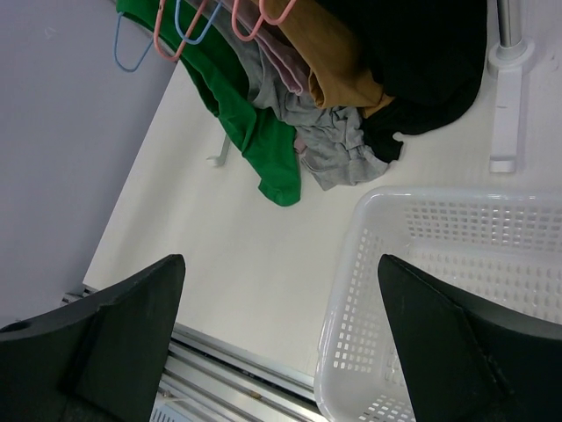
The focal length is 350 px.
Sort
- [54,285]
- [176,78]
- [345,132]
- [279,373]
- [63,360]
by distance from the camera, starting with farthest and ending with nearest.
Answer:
[176,78]
[54,285]
[345,132]
[279,373]
[63,360]

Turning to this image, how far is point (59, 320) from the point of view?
0.256ft

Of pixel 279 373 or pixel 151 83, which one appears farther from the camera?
pixel 151 83

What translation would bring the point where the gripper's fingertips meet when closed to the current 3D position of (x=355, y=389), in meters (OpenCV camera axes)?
(0.083, 0.181, 0.241)

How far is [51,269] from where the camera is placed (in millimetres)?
815

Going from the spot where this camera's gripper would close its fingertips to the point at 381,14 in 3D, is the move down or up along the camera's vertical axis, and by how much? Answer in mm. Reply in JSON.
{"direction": "up", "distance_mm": 242}

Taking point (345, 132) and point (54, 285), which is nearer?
point (345, 132)

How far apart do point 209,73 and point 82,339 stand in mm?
476

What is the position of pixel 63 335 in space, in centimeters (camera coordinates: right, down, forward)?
(-4.4, 2.4, 6.8)

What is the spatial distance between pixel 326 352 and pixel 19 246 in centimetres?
74.7

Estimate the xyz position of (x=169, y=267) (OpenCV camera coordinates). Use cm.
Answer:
(-4.4, 2.0, 13.0)

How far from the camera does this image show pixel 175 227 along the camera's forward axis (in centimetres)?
73.1

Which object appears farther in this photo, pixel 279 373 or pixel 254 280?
pixel 254 280

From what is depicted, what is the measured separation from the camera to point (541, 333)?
0.207ft

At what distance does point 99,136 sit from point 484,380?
98.2 cm

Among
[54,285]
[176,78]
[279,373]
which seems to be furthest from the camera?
[176,78]

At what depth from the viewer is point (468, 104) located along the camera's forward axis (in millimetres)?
487

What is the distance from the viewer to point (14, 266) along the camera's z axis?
0.75 m

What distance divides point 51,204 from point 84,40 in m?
0.40

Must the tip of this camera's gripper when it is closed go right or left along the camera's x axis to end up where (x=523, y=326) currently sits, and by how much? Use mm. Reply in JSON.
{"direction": "right", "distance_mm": 51}

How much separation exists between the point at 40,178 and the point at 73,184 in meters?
0.07

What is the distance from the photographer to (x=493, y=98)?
0.49m

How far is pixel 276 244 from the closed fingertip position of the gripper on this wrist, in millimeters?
436

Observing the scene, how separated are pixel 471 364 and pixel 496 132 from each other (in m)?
0.47

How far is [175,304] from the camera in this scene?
0.14 metres

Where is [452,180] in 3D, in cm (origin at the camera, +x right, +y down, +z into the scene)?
(23.3, -4.7, 47.5)

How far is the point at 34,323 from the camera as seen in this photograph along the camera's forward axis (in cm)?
7.7
